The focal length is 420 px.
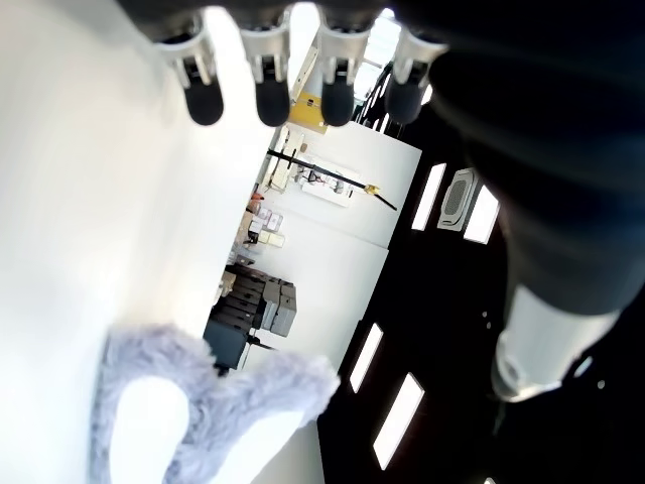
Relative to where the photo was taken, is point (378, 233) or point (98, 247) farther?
point (378, 233)

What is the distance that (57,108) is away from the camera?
75 millimetres

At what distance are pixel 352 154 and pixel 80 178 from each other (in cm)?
530.3

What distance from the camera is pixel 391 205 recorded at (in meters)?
5.393

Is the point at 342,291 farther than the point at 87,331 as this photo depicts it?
Yes

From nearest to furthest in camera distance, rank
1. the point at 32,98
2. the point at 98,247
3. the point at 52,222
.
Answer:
the point at 32,98, the point at 52,222, the point at 98,247

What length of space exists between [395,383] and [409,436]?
0.708 metres

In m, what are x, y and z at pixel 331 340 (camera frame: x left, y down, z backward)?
(-0.131, 1.187, -5.489)

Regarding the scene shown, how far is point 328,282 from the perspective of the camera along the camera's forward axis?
536.0cm

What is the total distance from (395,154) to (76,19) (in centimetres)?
546.9

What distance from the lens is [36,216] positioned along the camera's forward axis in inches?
3.20

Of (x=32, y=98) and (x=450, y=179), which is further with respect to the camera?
(x=450, y=179)

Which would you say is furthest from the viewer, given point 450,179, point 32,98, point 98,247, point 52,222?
point 450,179

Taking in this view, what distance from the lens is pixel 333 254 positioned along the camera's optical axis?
5.309 m

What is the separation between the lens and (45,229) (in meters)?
0.087

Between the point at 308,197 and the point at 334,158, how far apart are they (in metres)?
0.591

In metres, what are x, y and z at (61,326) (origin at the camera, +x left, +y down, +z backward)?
(0.081, 0.024, -0.109)

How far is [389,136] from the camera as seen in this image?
5.353 meters

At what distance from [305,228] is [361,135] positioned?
1381mm

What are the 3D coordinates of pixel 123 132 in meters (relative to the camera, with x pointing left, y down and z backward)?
(0.061, -0.036, -0.114)

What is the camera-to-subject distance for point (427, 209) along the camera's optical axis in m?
5.038

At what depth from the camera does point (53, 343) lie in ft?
0.347

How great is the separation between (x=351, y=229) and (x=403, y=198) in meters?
0.819
